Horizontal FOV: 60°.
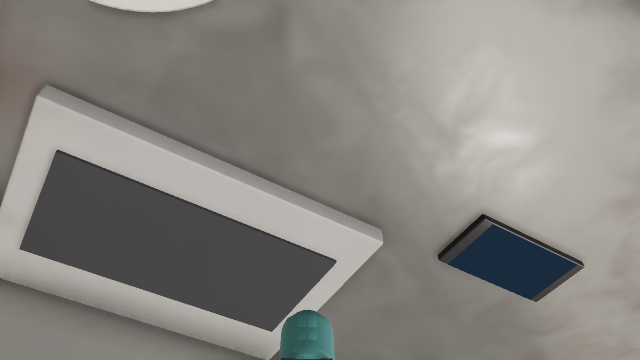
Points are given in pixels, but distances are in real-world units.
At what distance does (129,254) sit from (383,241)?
0.230 metres

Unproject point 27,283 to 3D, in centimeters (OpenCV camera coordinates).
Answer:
(-27.4, 9.7, 52.1)

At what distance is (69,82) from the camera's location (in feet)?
1.322

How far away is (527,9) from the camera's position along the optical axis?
1.223ft

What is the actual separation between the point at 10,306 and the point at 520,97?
46.6cm

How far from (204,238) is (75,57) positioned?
17.9 centimetres

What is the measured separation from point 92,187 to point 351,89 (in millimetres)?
219

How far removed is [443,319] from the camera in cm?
59.9

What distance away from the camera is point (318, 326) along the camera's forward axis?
0.222 m

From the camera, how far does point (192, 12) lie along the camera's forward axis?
370 mm

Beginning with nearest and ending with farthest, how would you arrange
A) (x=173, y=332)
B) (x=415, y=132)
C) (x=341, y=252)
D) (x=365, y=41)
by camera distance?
(x=365, y=41)
(x=415, y=132)
(x=341, y=252)
(x=173, y=332)

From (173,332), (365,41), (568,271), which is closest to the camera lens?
(365,41)

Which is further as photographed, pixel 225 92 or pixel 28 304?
pixel 28 304

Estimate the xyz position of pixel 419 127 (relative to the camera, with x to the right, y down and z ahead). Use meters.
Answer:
(0.078, -0.041, 0.434)

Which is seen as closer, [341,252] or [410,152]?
[410,152]

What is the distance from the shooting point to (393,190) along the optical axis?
476 millimetres

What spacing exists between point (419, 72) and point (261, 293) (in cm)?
26.0

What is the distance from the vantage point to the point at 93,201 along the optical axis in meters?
0.451

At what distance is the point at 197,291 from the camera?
528mm

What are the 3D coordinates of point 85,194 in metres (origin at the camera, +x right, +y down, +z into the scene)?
(-0.188, 0.012, 0.446)

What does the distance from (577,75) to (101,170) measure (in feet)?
1.197

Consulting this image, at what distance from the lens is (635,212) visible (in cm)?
49.9

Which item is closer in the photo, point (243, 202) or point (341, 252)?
point (243, 202)
